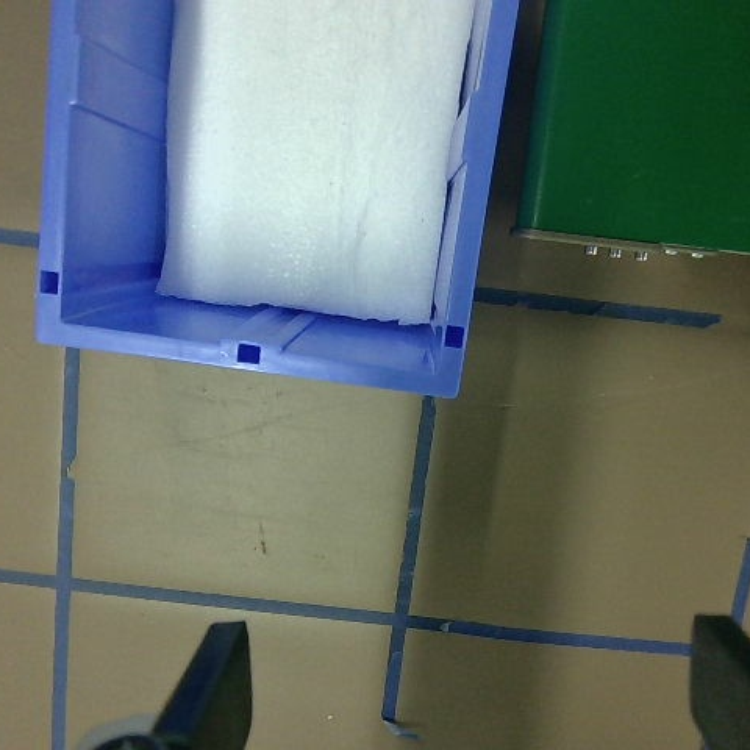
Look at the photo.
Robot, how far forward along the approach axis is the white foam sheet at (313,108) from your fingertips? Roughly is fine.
28 cm from the fingertips.

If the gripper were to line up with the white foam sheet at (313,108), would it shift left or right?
Left, I think.

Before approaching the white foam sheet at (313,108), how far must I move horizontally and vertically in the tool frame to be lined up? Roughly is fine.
Go 7 cm to the left and 19 cm up.

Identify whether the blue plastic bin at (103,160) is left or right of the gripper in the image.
Left, that's it.

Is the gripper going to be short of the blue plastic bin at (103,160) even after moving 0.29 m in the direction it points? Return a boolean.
false

